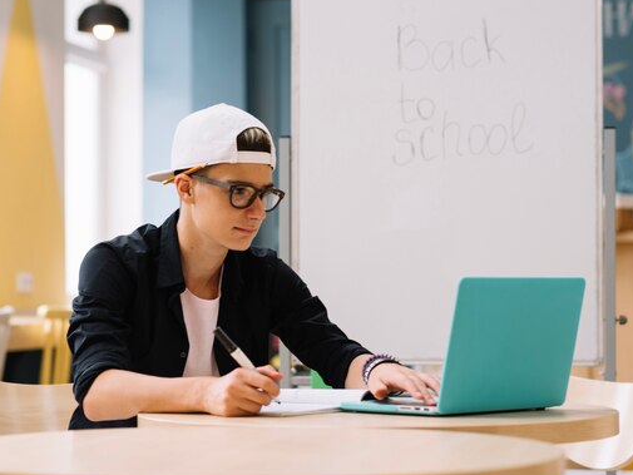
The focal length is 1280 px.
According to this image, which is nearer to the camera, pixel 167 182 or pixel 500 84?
pixel 167 182

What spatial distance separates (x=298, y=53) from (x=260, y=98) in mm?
4280

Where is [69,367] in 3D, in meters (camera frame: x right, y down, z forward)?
(-1.10, 0.58, 5.66)

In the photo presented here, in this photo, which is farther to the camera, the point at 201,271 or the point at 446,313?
the point at 446,313

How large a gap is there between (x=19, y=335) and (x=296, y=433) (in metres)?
3.92

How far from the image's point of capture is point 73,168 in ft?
24.3

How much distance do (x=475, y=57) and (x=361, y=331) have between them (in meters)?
0.77

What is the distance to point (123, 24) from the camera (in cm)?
574

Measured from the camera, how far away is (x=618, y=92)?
6.91 metres

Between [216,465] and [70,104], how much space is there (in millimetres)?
6467

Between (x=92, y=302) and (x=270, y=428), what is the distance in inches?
23.5

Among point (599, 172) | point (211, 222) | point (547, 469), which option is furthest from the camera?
point (599, 172)

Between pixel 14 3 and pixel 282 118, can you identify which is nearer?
pixel 14 3

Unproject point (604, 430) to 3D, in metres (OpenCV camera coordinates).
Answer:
(0.39, 0.26, 1.74)

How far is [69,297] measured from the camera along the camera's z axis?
22.6 ft

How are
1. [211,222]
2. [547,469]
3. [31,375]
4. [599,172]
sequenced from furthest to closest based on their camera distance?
1. [31,375]
2. [599,172]
3. [211,222]
4. [547,469]

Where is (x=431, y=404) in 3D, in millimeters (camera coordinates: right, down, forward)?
(157, 227, 1749)

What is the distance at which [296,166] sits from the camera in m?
3.33

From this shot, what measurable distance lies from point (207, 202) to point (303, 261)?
4.31ft

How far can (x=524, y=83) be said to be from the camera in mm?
3314

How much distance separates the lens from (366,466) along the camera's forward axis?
1071 millimetres

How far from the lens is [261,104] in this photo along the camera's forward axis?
760 centimetres

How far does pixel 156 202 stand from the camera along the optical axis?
7692mm
